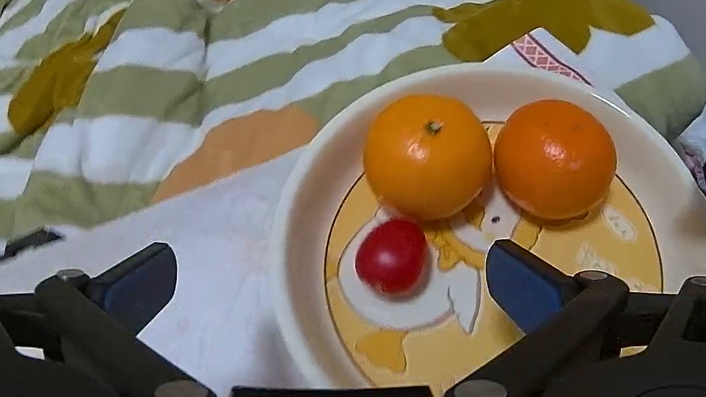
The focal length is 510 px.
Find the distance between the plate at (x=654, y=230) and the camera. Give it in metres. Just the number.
0.213

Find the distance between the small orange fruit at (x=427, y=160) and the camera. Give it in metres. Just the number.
0.210

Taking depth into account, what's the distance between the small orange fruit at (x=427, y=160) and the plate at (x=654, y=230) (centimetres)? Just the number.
12.5

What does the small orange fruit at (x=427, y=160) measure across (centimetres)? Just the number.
5.7

